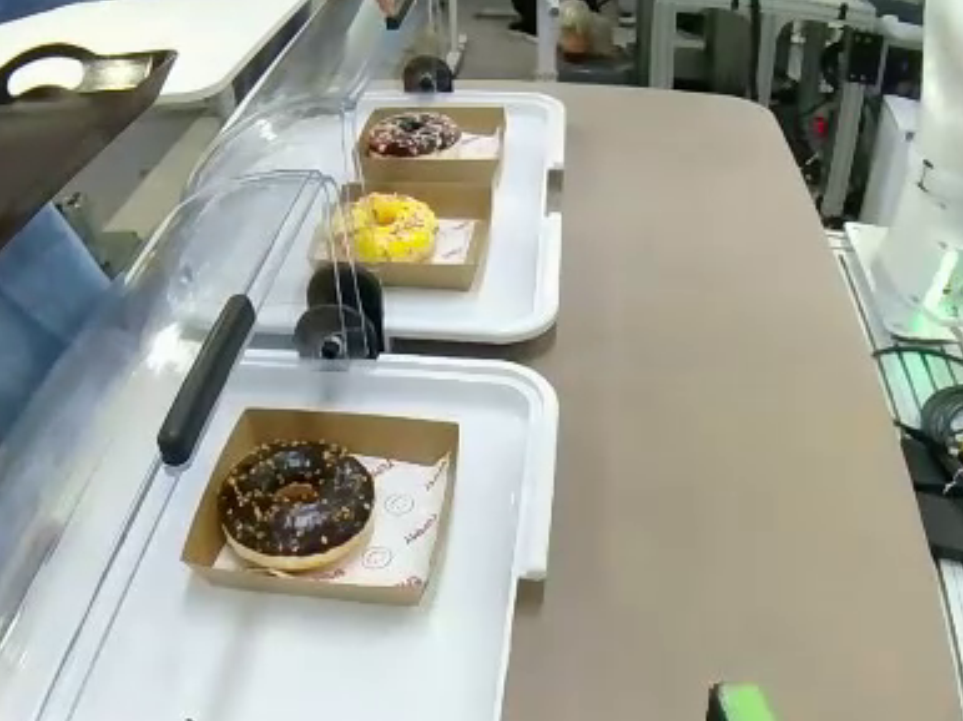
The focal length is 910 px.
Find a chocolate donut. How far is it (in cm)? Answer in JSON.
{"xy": [298, 495], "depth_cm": 54.5}
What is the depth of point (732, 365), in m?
0.690
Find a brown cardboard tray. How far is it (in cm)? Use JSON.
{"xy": [415, 440], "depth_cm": 58.3}
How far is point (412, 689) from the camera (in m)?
0.468
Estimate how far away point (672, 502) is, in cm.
59.5
